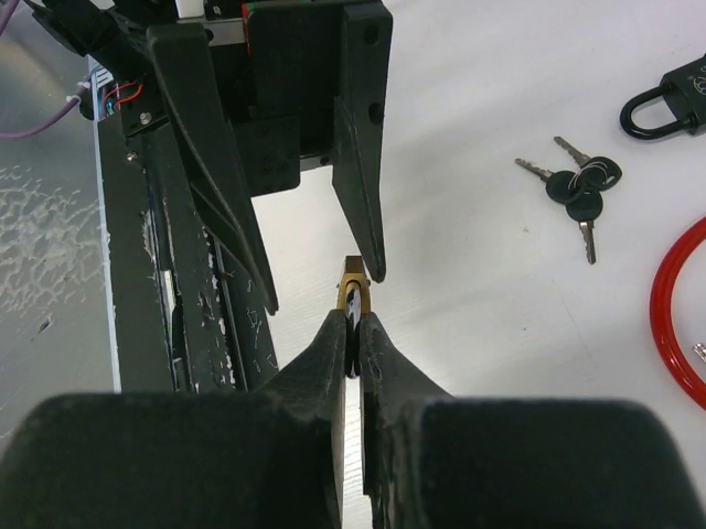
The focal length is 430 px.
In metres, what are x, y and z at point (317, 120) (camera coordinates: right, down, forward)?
(-0.020, -0.074, 0.215)

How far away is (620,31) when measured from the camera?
14.79 inches

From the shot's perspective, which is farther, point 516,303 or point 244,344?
point 244,344

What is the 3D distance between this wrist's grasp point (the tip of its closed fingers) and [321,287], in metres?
0.241

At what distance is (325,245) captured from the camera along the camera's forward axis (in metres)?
0.399

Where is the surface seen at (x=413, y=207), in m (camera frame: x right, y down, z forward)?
(0.050, -0.055, 0.384)

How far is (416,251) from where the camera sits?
0.371 meters

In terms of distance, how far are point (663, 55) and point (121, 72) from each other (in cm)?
56.3

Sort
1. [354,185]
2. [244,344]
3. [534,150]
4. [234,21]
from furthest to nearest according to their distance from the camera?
1. [244,344]
2. [534,150]
3. [354,185]
4. [234,21]

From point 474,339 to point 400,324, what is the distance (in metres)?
0.060

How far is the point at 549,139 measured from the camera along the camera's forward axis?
36.6 centimetres

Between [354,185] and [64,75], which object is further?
[64,75]

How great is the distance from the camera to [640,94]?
34.3 centimetres

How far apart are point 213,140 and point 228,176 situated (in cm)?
1.6

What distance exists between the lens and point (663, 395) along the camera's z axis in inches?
11.46

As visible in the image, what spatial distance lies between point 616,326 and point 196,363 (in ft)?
1.156

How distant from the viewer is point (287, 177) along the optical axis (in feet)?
0.784

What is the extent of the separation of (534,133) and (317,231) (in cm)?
21.1

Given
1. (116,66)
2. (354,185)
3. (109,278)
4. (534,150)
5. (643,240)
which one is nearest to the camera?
(354,185)

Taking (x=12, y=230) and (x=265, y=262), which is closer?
(x=265, y=262)

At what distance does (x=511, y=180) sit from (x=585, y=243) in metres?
0.079

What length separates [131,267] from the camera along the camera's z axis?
0.452 m

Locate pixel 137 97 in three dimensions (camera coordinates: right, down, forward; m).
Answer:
(-0.265, -0.208, 0.516)

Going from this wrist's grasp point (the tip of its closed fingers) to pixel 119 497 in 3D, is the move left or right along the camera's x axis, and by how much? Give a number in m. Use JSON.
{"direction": "left", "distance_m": 0.016}

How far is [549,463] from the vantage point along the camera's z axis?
0.031m

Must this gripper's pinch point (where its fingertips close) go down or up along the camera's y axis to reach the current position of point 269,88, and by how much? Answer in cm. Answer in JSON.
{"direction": "up", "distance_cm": 10.0}

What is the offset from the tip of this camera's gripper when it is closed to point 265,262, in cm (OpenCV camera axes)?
(-4.0, -2.2, 4.2)
